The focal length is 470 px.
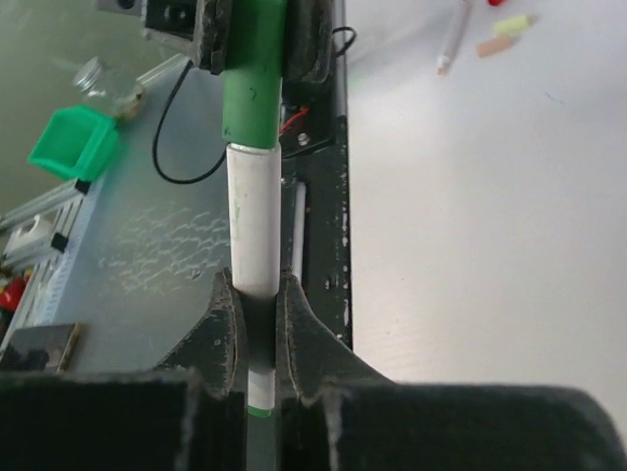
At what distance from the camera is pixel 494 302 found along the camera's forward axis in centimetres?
35.0

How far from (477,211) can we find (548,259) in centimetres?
6.9

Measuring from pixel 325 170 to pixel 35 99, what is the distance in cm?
113.4

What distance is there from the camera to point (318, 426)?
1.57 inches

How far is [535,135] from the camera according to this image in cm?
40.5

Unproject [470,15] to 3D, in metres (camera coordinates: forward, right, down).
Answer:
(0.526, 0.172, -0.242)

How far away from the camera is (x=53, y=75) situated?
1.20 metres

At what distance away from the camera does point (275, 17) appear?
10.0 cm

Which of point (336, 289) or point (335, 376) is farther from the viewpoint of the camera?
point (336, 289)

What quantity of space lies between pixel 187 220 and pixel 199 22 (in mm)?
515

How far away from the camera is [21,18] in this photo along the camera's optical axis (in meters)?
1.08

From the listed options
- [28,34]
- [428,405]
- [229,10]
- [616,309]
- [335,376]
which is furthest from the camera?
[28,34]

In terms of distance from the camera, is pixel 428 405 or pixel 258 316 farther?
pixel 258 316

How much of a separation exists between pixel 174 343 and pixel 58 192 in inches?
19.41

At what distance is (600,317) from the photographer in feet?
1.02

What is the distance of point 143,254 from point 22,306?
28.0 centimetres

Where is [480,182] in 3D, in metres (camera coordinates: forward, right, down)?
(0.408, 0.140, -0.045)

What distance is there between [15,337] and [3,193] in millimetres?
1132

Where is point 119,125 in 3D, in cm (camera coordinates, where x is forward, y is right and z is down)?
(85.9, -37.3, -21.2)

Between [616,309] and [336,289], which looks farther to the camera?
[336,289]

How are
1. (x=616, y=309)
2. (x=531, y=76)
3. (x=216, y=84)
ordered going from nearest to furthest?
(x=616, y=309) → (x=531, y=76) → (x=216, y=84)

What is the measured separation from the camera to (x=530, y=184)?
38.4cm

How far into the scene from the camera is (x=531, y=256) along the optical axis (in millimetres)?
354
